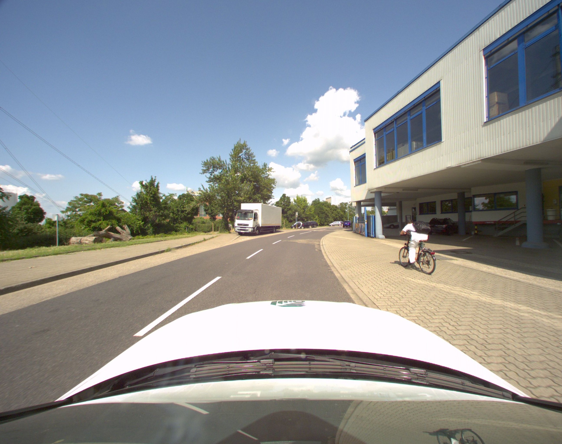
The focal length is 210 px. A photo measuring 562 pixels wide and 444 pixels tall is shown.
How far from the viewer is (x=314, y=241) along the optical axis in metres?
17.1

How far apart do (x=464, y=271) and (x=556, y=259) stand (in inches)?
233

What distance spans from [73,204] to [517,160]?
217 ft

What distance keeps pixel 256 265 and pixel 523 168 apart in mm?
14721

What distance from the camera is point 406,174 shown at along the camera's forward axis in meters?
14.4

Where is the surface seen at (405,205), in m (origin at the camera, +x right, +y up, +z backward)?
(17.72, 2.17, -31.01)

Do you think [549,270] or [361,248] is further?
[361,248]

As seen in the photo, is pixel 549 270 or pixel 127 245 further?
pixel 127 245

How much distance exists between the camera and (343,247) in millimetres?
12705

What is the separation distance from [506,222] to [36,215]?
61791mm

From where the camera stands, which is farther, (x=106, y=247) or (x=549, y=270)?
(x=106, y=247)

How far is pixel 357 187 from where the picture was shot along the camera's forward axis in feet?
84.6

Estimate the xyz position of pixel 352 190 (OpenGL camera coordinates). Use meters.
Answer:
(8.71, 3.85, -26.94)

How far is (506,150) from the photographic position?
9.00 meters

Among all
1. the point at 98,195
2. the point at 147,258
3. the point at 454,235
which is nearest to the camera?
the point at 147,258

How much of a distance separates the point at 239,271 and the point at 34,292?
14.6 ft

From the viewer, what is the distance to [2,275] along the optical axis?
215 inches

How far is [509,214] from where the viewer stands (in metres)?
17.6

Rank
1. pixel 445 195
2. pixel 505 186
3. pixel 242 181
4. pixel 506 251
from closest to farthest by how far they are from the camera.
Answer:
pixel 506 251 → pixel 505 186 → pixel 445 195 → pixel 242 181

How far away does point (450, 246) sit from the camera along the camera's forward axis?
12.2 metres

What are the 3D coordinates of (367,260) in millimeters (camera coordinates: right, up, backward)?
(3303, -1547, -8379)

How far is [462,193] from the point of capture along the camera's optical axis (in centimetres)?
2008

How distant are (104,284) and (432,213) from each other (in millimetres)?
30168
